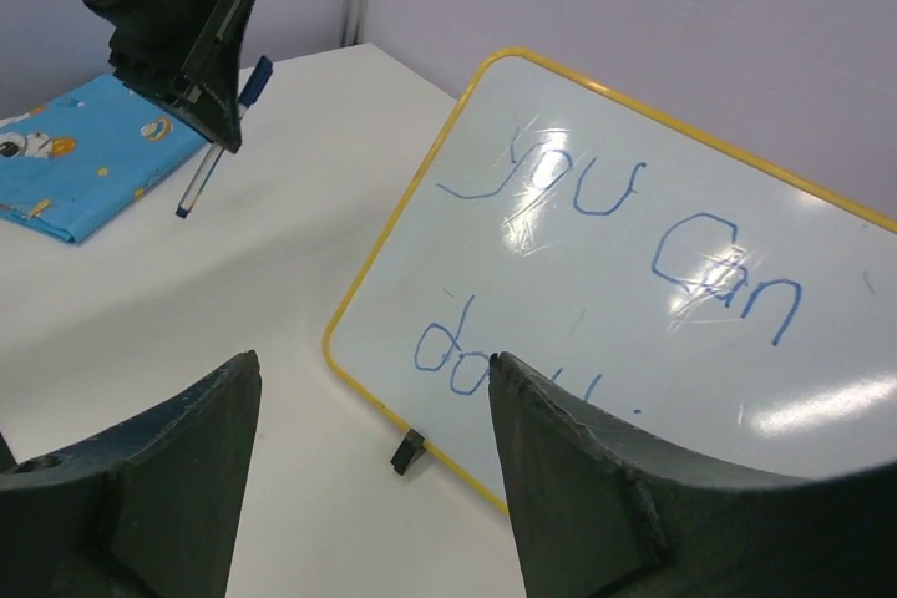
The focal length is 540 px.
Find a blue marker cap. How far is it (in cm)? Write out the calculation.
Pixel: (263, 69)
Edges: (244, 104), (269, 60)
Apparent span = √((269 - 244)² + (104 - 60)²) = 51 px
Real span ≈ 4.0 cm
Distance = focal length · real span / apparent span = 540 · 4.0 / 51 = 42.4 cm
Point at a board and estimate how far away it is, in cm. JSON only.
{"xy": [604, 248], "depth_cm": 35.0}
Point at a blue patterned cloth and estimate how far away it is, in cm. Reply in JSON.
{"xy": [54, 173], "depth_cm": 54.7}
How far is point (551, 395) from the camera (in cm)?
10.9
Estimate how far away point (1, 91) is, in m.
0.632
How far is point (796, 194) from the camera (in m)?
0.306
